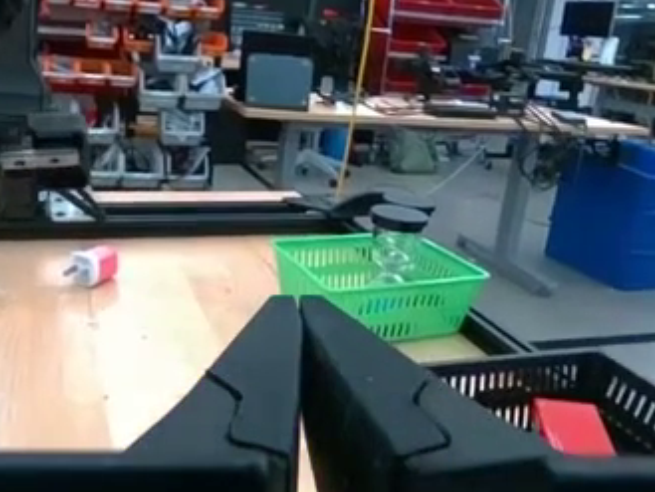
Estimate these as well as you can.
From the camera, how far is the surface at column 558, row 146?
128.2 in

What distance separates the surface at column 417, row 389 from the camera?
2.9 in

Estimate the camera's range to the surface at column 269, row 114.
87.8 in

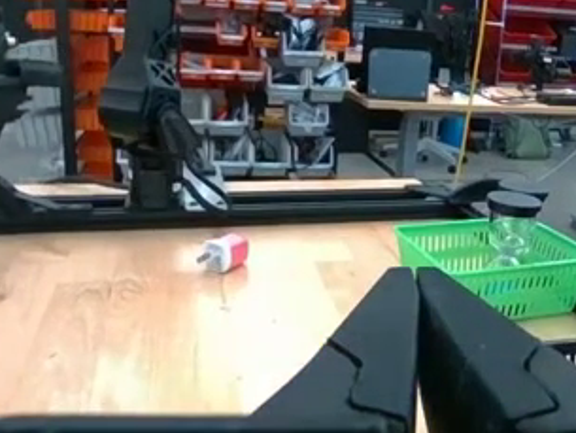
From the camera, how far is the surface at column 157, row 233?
27.3 in

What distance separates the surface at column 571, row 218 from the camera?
126.8 in

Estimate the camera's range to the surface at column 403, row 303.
3.5 in

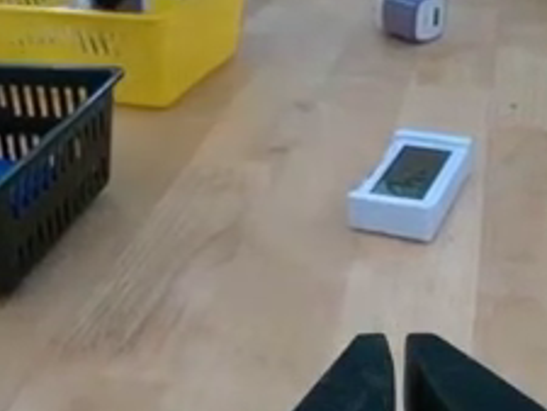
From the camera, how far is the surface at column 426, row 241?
12.1 in

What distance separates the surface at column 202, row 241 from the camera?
12.7 in

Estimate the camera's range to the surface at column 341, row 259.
11.9 in

